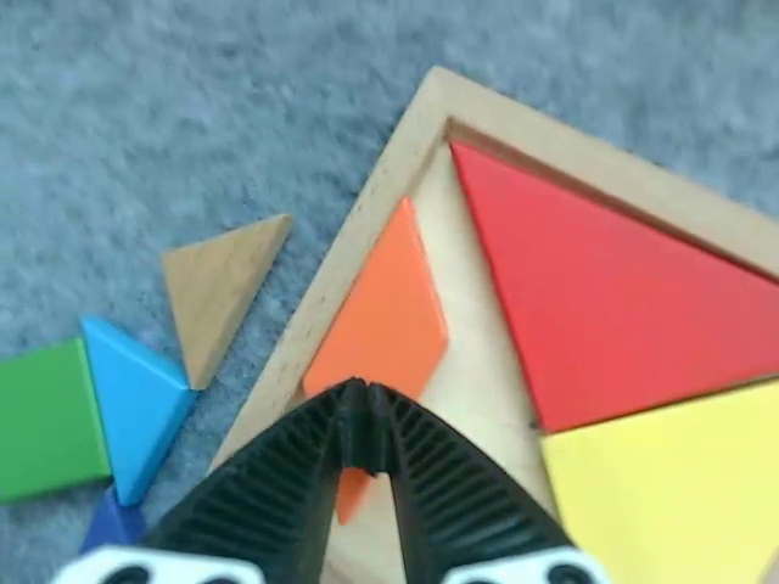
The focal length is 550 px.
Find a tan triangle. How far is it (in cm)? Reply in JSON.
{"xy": [214, 276], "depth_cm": 12.9}
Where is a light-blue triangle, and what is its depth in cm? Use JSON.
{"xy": [144, 394], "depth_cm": 13.1}
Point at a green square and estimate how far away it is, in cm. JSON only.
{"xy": [52, 447], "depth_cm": 13.3}
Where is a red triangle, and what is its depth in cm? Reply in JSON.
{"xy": [628, 319], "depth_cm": 11.3}
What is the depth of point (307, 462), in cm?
9.5
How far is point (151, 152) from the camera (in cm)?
14.4
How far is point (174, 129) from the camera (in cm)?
14.3
